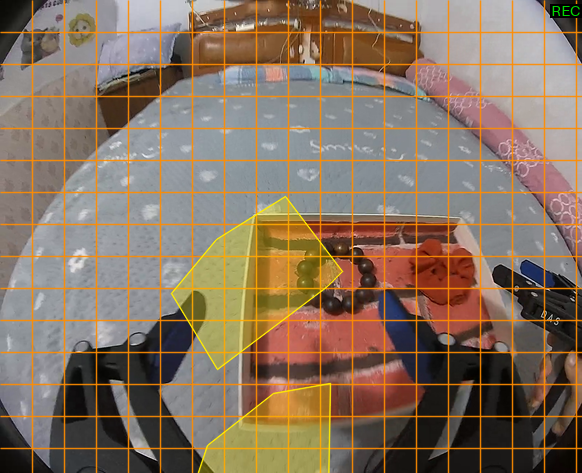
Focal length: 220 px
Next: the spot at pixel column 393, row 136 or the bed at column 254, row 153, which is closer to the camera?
The bed at column 254, row 153
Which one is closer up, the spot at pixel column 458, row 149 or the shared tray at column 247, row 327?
The shared tray at column 247, row 327
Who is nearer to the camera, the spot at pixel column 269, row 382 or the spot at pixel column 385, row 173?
The spot at pixel column 269, row 382
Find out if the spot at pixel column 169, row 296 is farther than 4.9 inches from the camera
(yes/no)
Yes
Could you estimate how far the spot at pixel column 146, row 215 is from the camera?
12.6 inches
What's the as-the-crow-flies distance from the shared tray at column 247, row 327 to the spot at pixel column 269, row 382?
2.4 inches
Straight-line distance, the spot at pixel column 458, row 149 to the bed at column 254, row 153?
26.3 inches
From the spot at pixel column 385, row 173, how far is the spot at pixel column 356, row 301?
11.8 inches
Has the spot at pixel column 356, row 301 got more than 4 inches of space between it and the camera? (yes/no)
Yes
